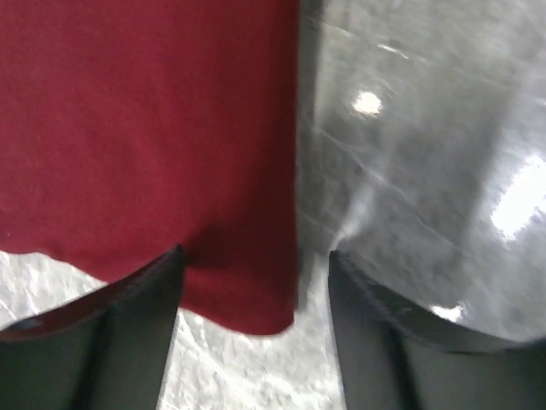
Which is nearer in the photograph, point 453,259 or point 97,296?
point 97,296

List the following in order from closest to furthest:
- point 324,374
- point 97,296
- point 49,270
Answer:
1. point 97,296
2. point 324,374
3. point 49,270

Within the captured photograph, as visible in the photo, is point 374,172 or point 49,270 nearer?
point 374,172

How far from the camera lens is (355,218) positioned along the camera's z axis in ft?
0.474

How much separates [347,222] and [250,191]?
0.039m

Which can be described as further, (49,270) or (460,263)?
(49,270)

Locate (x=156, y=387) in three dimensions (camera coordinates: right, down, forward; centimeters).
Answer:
(-3.4, 5.3, 11.0)

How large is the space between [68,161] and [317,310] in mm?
134

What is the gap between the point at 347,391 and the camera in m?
0.103

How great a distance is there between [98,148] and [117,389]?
11.7 centimetres

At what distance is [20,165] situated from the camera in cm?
19.2

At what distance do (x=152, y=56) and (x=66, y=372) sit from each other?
0.115 metres

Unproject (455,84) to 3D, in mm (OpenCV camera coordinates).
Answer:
(57, -37, 119)

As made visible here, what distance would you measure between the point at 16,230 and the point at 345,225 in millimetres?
184

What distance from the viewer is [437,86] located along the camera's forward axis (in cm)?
12.1

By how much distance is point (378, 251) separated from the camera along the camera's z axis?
0.144m

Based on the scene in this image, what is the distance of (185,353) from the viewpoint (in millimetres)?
206

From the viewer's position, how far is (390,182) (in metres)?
0.135

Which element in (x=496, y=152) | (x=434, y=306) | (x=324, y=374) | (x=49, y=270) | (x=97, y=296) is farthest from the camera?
(x=49, y=270)

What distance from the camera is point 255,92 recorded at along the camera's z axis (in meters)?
0.132

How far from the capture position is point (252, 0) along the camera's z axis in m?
0.123

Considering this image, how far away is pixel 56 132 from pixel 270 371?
15.2 centimetres

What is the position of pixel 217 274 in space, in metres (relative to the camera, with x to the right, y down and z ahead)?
(-0.023, 0.029, 0.159)
